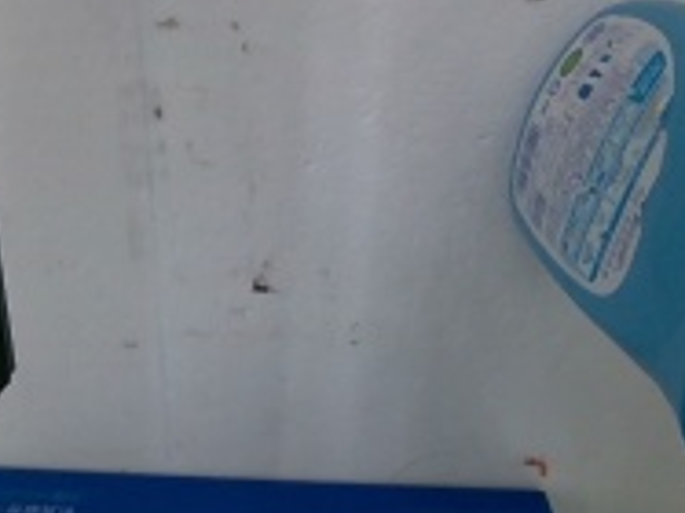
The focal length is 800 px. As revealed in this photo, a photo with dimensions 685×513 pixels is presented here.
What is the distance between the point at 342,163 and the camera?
29.2 cm

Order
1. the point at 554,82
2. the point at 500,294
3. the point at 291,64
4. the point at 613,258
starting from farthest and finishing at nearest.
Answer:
1. the point at 500,294
2. the point at 291,64
3. the point at 554,82
4. the point at 613,258

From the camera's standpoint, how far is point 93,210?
11.68 inches

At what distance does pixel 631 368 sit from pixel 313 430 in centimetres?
13.0

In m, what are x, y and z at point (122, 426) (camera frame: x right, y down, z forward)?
(-0.091, 0.070, 0.330)

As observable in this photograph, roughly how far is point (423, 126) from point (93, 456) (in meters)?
0.193

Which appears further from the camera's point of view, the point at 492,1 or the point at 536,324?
the point at 536,324

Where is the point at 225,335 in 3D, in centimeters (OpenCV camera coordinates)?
(-4.7, 3.1, 31.6)

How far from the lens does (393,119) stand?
0.286 meters

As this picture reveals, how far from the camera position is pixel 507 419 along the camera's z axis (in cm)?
33.0

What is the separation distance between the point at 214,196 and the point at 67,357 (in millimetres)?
92

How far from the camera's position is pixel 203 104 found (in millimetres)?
283

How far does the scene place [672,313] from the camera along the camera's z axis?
154 millimetres

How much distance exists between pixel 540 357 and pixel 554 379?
1.2 centimetres

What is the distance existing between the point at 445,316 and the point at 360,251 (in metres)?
0.043

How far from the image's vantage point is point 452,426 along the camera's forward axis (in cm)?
33.1

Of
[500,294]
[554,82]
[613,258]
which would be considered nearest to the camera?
[613,258]

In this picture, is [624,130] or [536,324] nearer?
[624,130]

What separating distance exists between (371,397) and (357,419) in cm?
1.2

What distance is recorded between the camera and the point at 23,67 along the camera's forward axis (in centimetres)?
27.6

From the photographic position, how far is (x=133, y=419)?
32.9 cm

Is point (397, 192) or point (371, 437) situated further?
point (371, 437)

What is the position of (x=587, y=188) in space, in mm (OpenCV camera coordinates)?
(62, -17, 203)
